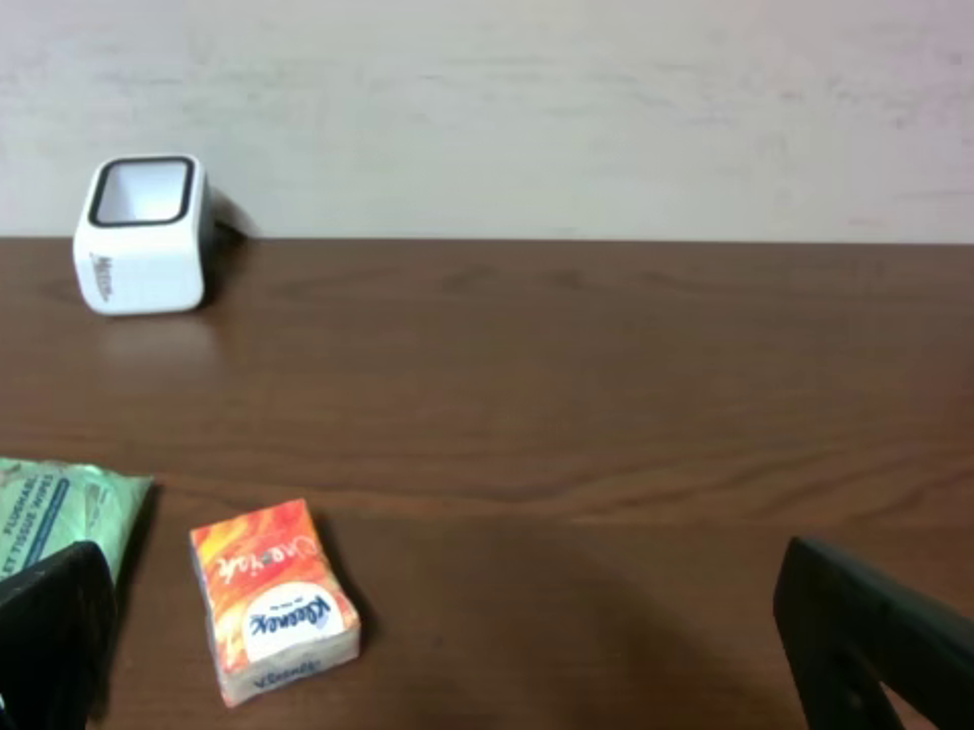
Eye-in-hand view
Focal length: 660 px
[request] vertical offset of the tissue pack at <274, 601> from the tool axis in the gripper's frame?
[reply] Go 112mm down.
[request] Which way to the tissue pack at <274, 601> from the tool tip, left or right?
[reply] Left, judging by the image.
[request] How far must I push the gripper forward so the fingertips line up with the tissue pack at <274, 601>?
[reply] The tissue pack at <274, 601> is 114mm ahead.
